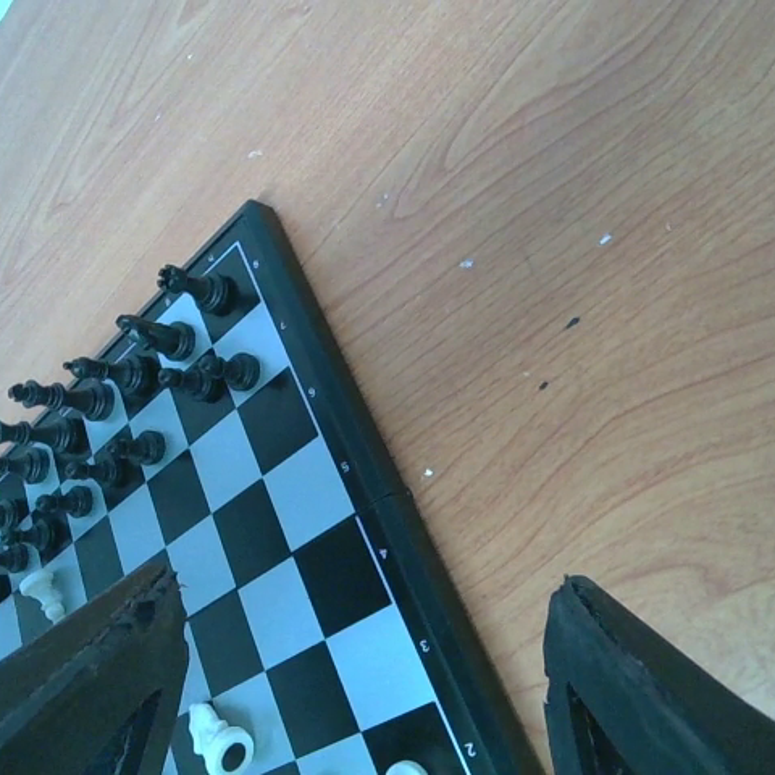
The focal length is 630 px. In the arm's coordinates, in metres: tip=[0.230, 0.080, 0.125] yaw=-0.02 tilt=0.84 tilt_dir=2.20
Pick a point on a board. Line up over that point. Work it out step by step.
Board: at (333, 641)
Where the gripper would land: (593, 538)
Gap right in the picture ~ -0.085 m
Gap up in the picture ~ -0.037 m
Picture right, in the arm's axes = (cos(yaw), sin(yaw)) = (cos(-0.02), sin(-0.02)) = (1.000, -0.020)
Picture up, in the arm's axes = (-sin(yaw), cos(yaw)) = (0.020, 1.000)
Move = gap right * picture right + gap up * picture up = -0.085 * (1.000, -0.020) + (-0.037) * (0.020, 1.000) = (-0.086, -0.035) m
Goal = tip + move = (0.230, 0.080) + (-0.086, -0.035) = (0.144, 0.045) m
Distance to move = sqrt((-0.086)**2 + (-0.035)**2) = 0.093 m
Lined up before moving (within 0.02 m)? 0.093 >= 0.02, so no
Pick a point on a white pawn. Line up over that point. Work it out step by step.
White pawn: at (225, 746)
Where the gripper would land: (593, 538)
Gap right in the picture ~ -0.123 m
Gap up in the picture ~ -0.074 m
Picture right, in the arm's axes = (cos(yaw), sin(yaw)) = (cos(-0.02), sin(-0.02)) = (1.000, -0.020)
Picture up, in the arm's axes = (-sin(yaw), cos(yaw)) = (0.020, 1.000)
Move = gap right * picture right + gap up * picture up = -0.123 * (1.000, -0.020) + (-0.074) * (0.020, 1.000) = (-0.124, -0.072) m
Goal = tip + move = (0.230, 0.080) + (-0.124, -0.072) = (0.106, 0.008) m
Distance to move = sqrt((-0.124)**2 + (-0.072)**2) = 0.143 m
Lined up before moving (within 0.02 m)? 0.143 >= 0.02, so no
